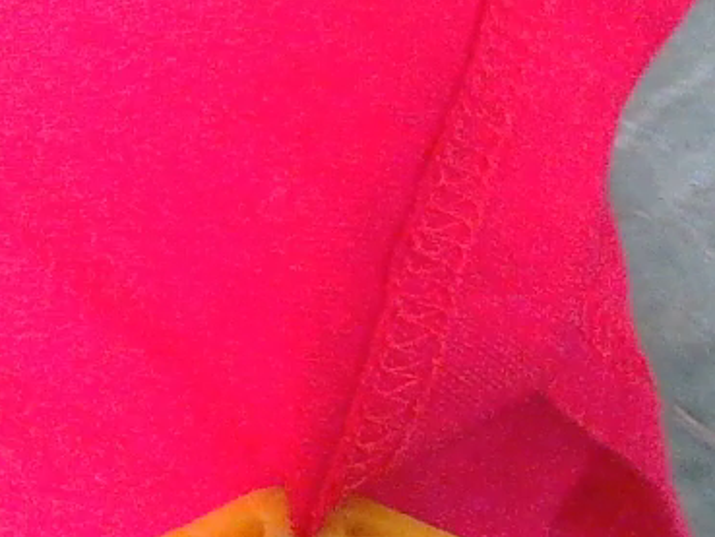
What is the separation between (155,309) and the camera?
129 mm

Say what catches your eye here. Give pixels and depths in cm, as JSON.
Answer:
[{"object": "stitched hem", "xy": [446, 229], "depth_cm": 11.6}, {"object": "shirt", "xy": [68, 132], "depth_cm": 12.3}]

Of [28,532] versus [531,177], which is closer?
[531,177]

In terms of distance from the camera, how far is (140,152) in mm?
123

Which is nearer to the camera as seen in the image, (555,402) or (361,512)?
(361,512)

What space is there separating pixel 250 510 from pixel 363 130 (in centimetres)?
6.1

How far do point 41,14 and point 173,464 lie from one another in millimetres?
80

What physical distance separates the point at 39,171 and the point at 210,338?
4.0cm

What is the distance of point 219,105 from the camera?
0.120 meters

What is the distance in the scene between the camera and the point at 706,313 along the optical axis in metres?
0.123

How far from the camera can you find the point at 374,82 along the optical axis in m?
0.117

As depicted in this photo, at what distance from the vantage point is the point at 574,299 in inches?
4.64

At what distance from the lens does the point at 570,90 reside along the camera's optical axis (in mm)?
114

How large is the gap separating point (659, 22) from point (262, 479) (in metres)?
0.096

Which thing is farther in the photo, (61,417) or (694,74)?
(61,417)

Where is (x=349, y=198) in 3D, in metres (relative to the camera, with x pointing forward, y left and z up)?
(0.121, 0.001, 0.011)

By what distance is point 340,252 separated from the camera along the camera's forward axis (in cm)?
12.3

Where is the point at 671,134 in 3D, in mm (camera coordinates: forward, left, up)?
(115, -47, 20)
